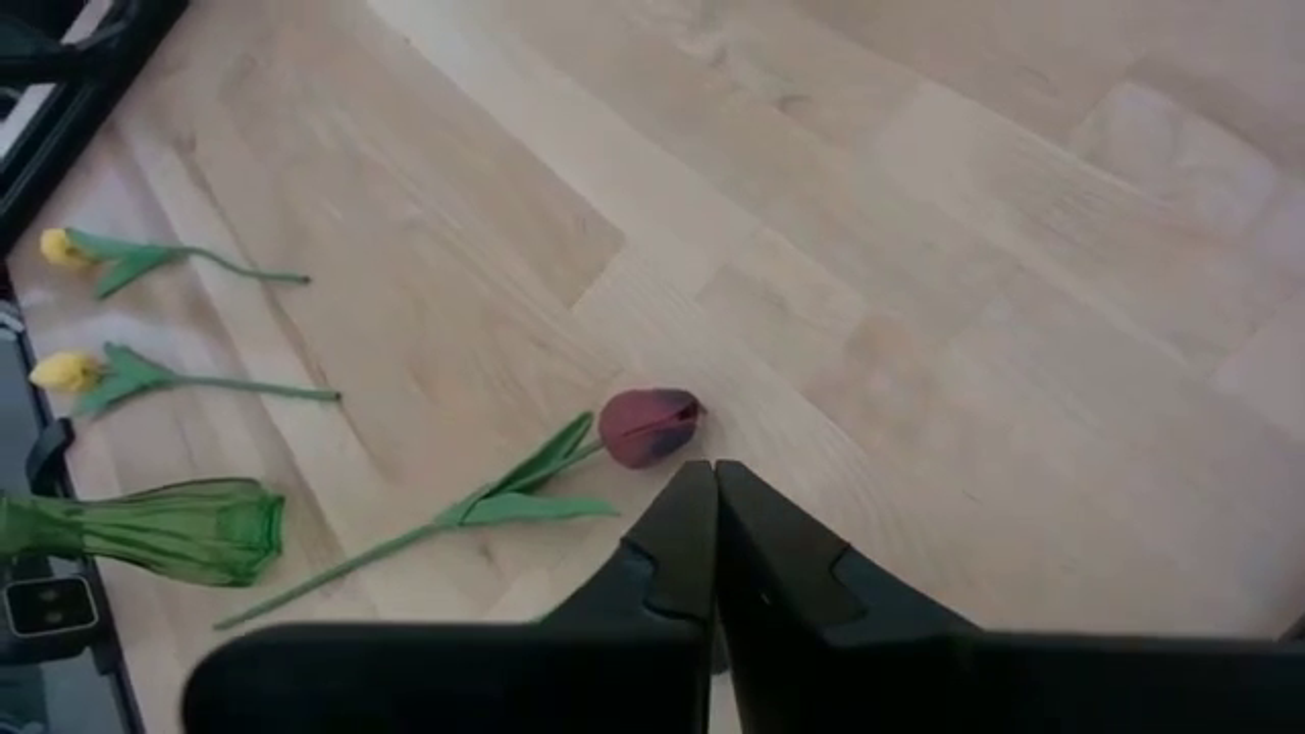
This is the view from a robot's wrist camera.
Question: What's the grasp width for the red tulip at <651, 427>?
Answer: Approximately 4.4 centimetres.

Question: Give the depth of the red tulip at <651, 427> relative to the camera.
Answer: The camera is 27.4 centimetres from the red tulip at <651, 427>.

